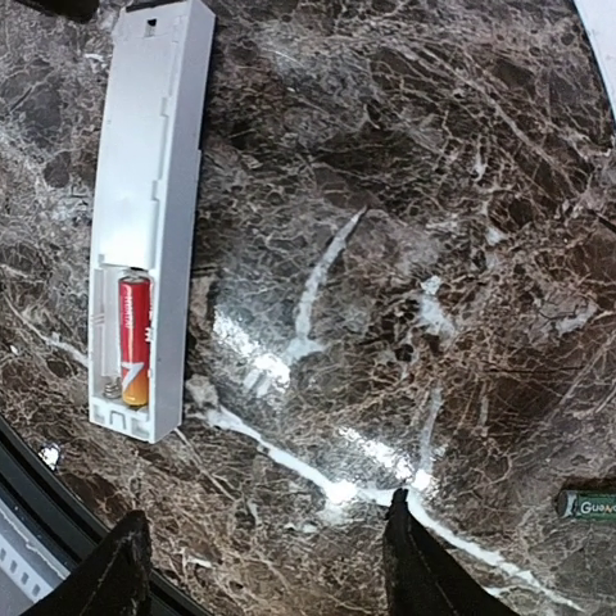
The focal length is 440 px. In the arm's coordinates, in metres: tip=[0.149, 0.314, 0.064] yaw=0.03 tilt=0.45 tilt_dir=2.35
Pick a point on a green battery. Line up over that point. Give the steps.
Green battery: at (606, 506)
Where the gripper would land: (317, 441)
Error right in the picture: about 0.105 m
Error up in the picture: about -0.017 m
Picture right, in the arm's axes = (cos(yaw), sin(yaw)) = (cos(0.03), sin(0.03)) = (1.000, 0.030)
Picture up, in the arm's axes = (-sin(yaw), cos(yaw)) = (-0.030, 1.000)
Move = error right * picture right + error up * picture up = 0.105 * (1.000, 0.030) + (-0.017) * (-0.030, 1.000) = (0.106, -0.014) m
Goal = tip + move = (0.149, 0.314) + (0.106, -0.014) = (0.255, 0.300) m
Distance to move = sqrt(0.106^2 + (-0.014)^2) = 0.107 m
Already lined up (within 0.02 m)? 0.107 >= 0.02, so no
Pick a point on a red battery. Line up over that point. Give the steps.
Red battery: at (136, 289)
Where the gripper would land: (317, 441)
Error right in the picture: about -0.051 m
Error up in the picture: about 0.054 m
Picture right, in the arm's axes = (cos(yaw), sin(yaw)) = (cos(0.03), sin(0.03)) = (1.000, 0.030)
Picture up, in the arm's axes = (-sin(yaw), cos(yaw)) = (-0.030, 1.000)
Move = error right * picture right + error up * picture up = -0.051 * (1.000, 0.030) + 0.054 * (-0.030, 1.000) = (-0.053, 0.052) m
Goal = tip + move = (0.149, 0.314) + (-0.053, 0.052) = (0.096, 0.366) m
Distance to move = sqrt((-0.053)^2 + 0.052^2) = 0.074 m
Already lined up (within 0.02 m)? 0.074 >= 0.02, so no
